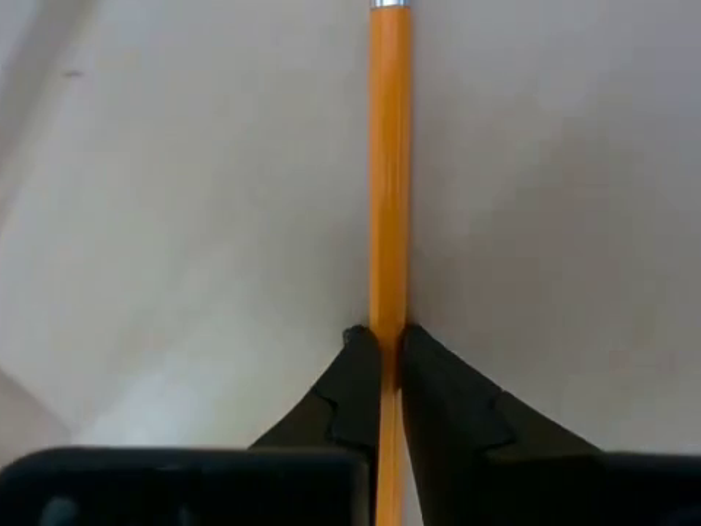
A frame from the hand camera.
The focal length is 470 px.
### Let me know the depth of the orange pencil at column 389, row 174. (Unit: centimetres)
8.3

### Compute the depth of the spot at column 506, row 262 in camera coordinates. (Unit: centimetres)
8.7

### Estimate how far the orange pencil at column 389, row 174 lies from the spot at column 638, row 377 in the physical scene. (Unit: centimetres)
6.0

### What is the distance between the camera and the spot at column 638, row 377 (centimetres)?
9.0

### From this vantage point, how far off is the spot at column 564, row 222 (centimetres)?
8.4

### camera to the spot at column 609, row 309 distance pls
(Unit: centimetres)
8.7

